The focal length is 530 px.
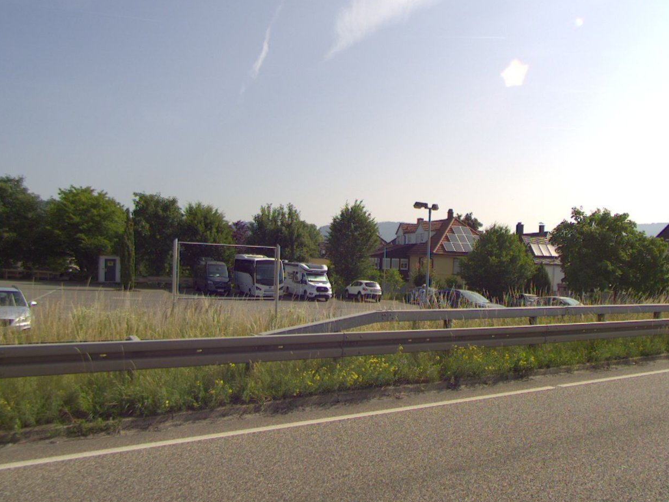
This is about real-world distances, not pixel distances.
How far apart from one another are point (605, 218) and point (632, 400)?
22145mm

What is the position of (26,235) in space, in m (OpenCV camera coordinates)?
(-29.77, -1.43, 50.58)

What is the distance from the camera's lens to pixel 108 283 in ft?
150

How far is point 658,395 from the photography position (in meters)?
6.79

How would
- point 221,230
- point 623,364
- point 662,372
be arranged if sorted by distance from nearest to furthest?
point 662,372 < point 623,364 < point 221,230

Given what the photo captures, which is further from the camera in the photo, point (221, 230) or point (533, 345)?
point (221, 230)

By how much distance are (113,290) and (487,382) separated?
3510cm

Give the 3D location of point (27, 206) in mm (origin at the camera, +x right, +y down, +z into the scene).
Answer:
(-30281, -4192, 51808)

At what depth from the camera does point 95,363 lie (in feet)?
17.1

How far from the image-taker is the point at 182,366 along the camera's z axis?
6.14 m

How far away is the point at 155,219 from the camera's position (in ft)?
158

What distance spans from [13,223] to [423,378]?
180ft

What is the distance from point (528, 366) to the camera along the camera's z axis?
838 centimetres

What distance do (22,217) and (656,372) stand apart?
183 ft

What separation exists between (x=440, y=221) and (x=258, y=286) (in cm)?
2665

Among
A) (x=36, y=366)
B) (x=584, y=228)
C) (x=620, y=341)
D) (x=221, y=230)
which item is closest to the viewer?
(x=36, y=366)

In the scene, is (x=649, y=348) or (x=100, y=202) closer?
(x=649, y=348)

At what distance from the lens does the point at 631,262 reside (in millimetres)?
26643

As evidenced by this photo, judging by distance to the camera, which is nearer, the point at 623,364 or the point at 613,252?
the point at 623,364

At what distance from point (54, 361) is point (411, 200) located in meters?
16.5

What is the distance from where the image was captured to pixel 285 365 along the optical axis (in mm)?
6508

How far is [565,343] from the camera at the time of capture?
30.9 ft

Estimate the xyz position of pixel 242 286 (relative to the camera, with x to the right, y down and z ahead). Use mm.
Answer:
(-7559, 2782, 43060)
